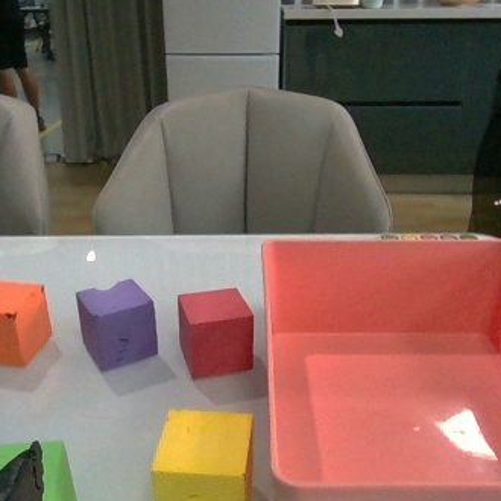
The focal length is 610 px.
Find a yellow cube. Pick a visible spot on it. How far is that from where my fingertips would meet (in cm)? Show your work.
Where the fingertips would meet: at (267, 457), depth ≈ 10.0 cm
Yellow cube: at (204, 459), depth ≈ 38.3 cm
Forward = object depth − fingertip depth = 38.3 − 10.0 = 28.3 cm
Right of the fingertips ≈ -1.8 cm
Down from the fingertips ≈ 6.5 cm
Distance = √(forward² + right² + down²) = √(28.3² + (-1.8)² + 6.5²) = 29.1 cm
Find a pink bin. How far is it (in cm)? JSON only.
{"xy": [433, 363], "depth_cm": 58.0}
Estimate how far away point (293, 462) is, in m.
0.47
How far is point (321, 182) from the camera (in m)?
1.01
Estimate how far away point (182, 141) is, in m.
1.04
